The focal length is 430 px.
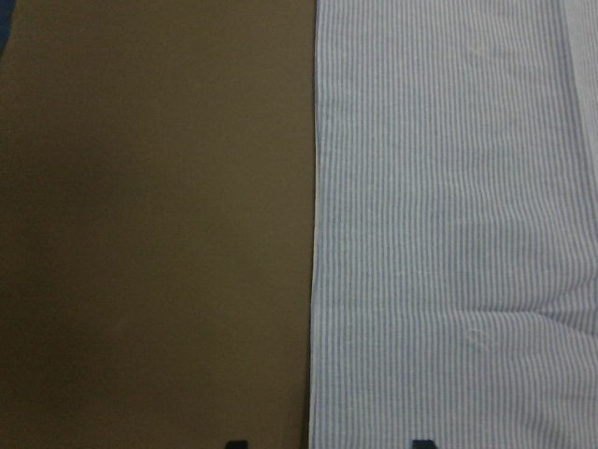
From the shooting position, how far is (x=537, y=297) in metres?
0.194

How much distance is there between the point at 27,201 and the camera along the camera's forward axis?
180 mm

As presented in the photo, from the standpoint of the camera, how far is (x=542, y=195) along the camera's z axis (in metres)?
0.209

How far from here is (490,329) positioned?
0.623 feet

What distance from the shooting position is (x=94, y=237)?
18.0 centimetres

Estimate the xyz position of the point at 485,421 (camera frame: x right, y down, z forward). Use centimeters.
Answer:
(7.7, 8.1, 18.1)

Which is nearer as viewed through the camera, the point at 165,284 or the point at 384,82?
the point at 165,284

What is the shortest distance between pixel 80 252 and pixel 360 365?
12.4 cm

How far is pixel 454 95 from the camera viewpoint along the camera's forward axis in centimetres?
21.5

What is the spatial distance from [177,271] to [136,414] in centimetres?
5.7

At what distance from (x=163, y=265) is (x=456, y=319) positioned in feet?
0.418

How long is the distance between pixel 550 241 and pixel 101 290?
0.652 ft

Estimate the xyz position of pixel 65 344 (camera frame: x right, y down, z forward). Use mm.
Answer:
(-91, 46, 170)

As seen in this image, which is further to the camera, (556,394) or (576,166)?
(576,166)

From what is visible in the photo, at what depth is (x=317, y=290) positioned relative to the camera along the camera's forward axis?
0.186 m

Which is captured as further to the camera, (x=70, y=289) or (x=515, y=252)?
(x=515, y=252)

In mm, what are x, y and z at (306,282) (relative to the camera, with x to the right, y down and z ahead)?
(3, 24, 186)

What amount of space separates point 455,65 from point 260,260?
0.455ft

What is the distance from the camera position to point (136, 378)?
0.558 feet

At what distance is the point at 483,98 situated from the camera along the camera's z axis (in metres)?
0.216
